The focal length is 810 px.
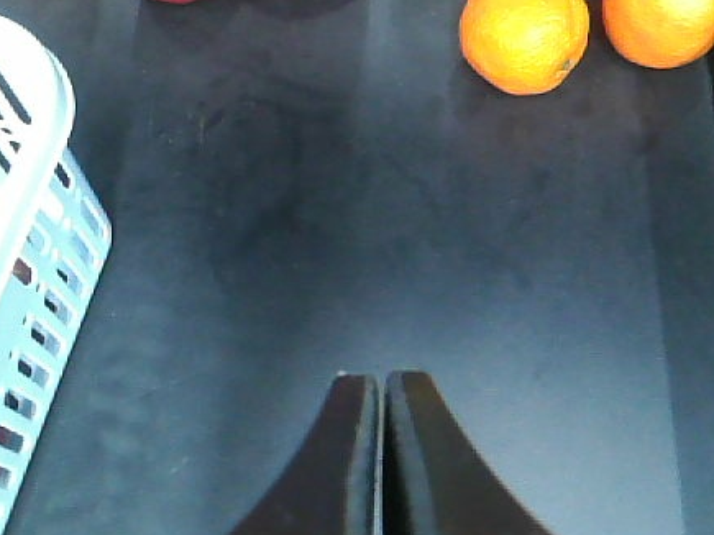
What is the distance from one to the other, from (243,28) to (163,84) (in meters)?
0.066

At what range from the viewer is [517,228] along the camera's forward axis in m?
0.476

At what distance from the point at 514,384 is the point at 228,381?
15.5cm

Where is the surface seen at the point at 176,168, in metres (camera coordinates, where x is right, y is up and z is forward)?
(-0.110, 0.061, 0.503)

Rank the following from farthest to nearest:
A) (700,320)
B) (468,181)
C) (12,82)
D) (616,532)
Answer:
(468,181), (700,320), (616,532), (12,82)

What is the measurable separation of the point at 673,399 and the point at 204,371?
9.99 inches

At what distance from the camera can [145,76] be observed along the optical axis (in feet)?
1.739

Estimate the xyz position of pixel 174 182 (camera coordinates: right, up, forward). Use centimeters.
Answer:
(-11.0, 5.1, 49.9)

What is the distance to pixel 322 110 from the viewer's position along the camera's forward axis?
51.3cm

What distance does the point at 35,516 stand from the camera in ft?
1.403

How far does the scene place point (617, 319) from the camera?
45.2 centimetres

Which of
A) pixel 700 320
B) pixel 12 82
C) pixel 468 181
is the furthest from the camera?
pixel 468 181

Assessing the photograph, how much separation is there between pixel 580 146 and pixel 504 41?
0.275ft

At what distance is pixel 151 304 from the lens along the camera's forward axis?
1.539 feet

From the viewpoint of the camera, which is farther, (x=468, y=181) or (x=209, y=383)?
(x=468, y=181)

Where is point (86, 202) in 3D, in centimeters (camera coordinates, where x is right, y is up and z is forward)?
(-14.1, 3.4, 43.1)

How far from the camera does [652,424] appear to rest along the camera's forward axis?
43.0 centimetres

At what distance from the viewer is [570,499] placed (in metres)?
0.418

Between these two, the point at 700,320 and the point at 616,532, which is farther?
the point at 700,320

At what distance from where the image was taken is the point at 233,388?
1.472 ft

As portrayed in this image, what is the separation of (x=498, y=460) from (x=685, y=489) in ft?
0.311

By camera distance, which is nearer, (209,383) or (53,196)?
(53,196)

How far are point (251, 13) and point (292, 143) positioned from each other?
0.350 feet
